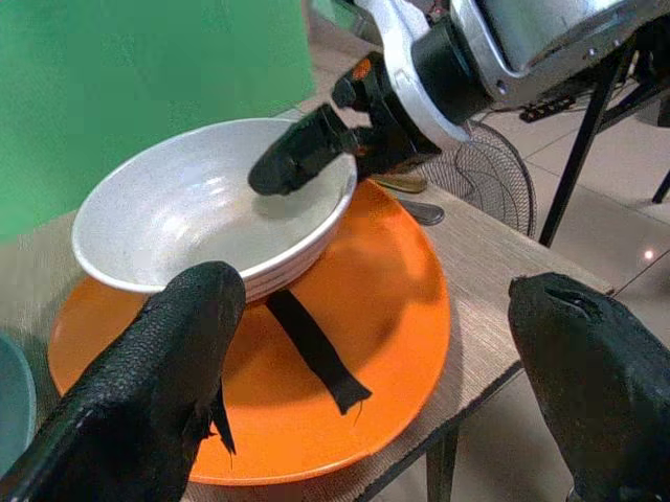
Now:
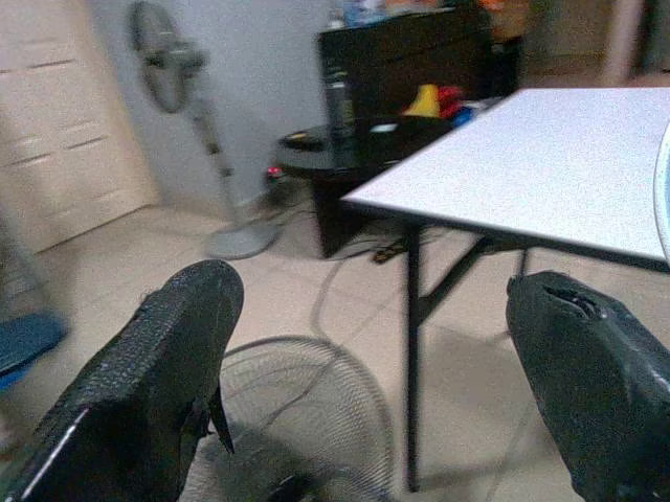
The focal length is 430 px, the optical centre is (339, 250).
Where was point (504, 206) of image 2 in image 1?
out of view
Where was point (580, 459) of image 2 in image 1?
on the gripper
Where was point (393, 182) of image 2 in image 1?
out of view
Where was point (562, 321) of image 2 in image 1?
on the gripper
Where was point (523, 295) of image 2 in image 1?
on the gripper
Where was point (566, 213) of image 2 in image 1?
out of view
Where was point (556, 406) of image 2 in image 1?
on the gripper
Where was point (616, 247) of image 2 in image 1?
out of view
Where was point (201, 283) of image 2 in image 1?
on the gripper
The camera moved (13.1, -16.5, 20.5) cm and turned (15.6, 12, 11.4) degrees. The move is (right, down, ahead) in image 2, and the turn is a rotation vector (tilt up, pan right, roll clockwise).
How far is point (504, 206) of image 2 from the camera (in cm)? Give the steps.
Match in image 1: out of view, so can't triangulate
Depth ≈ 49.6 cm
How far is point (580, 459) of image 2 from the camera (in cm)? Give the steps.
Match in image 1: it moves with the camera, so can't triangulate
Depth ≈ 7.2 cm
